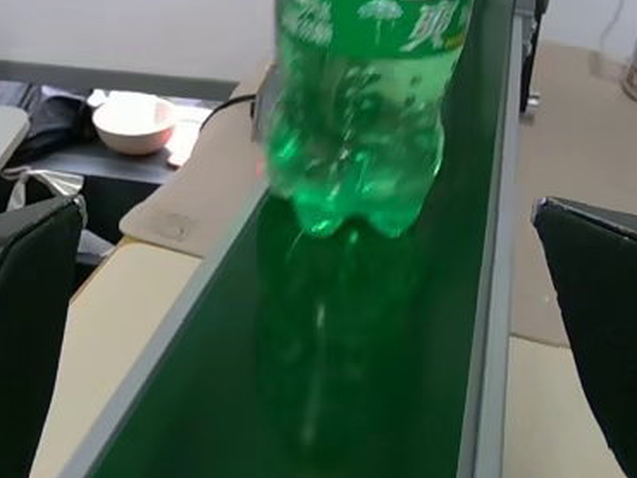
Q: Please report the distance between the lens and the spot at (613, 69).
A: 24.2 inches
Q: Estimate, in the real 3D scene, the distance from the spot at (396, 236) to the spot at (610, 64).
A: 19.4 inches
Q: How far away from the viewer does the spot at (610, 64) sit?
A: 24.5 inches
Q: Tell me which of the spot at (393, 16) and the spot at (93, 133) sits nearer to the lens.
A: the spot at (393, 16)
Q: Check whether the distance from the camera to the spot at (331, 234) is below 5 inches. Return a boolean.
A: false
Q: What's the straight distance from the spot at (613, 69) over to the spot at (93, 133)?
A: 27.4 inches
Q: Depth estimate for the spot at (396, 236), please.
A: 8.7 inches
